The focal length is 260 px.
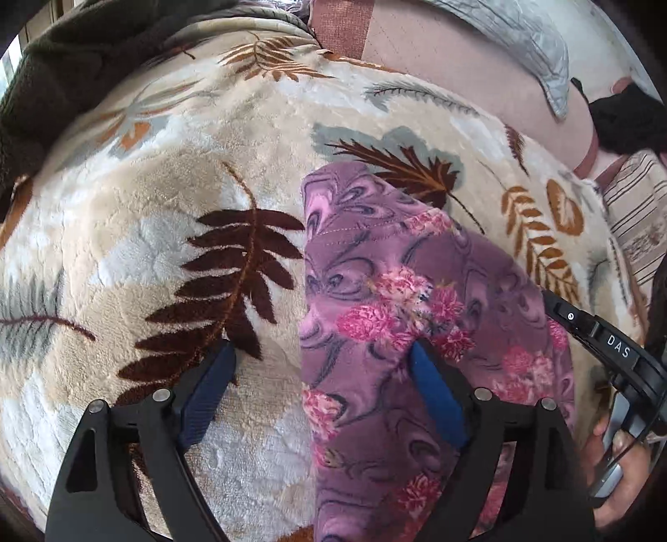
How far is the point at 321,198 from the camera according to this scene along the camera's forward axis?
0.125m

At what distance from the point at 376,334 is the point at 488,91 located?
0.520 meters

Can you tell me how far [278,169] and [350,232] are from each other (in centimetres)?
8.0

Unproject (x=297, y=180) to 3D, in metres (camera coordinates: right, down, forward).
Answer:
(-0.016, -0.061, 0.159)

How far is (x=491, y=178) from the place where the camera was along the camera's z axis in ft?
0.717

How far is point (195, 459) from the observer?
0.289 ft

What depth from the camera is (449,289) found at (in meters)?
0.109

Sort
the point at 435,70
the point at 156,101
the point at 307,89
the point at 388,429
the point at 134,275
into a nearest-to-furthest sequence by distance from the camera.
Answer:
the point at 388,429 → the point at 134,275 → the point at 156,101 → the point at 307,89 → the point at 435,70

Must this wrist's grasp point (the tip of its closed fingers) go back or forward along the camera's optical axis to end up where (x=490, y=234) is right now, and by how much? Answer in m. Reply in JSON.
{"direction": "forward", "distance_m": 0.054}

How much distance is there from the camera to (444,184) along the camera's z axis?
0.194m

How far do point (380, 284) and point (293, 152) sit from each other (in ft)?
0.391

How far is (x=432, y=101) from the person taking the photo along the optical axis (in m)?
0.266

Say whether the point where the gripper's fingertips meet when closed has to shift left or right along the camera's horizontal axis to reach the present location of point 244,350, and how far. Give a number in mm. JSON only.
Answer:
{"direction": "left", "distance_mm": 37}

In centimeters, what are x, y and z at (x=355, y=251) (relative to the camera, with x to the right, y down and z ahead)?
(1.4, -1.0, 11.0)

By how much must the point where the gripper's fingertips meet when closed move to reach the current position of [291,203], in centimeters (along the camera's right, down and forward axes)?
(-1.9, -7.8, 2.1)

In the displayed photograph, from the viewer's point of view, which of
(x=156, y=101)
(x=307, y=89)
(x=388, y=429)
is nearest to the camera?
(x=388, y=429)

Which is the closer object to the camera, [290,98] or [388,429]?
[388,429]

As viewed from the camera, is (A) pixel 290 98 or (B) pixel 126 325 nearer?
(B) pixel 126 325

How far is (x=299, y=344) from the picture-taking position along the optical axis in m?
0.122

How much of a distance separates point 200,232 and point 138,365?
7.8 cm

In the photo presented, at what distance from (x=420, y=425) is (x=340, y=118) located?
22.9 centimetres

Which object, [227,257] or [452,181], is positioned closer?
[227,257]

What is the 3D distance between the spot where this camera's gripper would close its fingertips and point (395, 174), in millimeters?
137

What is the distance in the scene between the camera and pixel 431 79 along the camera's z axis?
330 mm

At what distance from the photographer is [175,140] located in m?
0.147

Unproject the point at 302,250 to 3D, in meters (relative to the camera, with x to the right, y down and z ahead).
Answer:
(-0.011, -0.013, 0.141)

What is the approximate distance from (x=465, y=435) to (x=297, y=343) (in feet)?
0.286
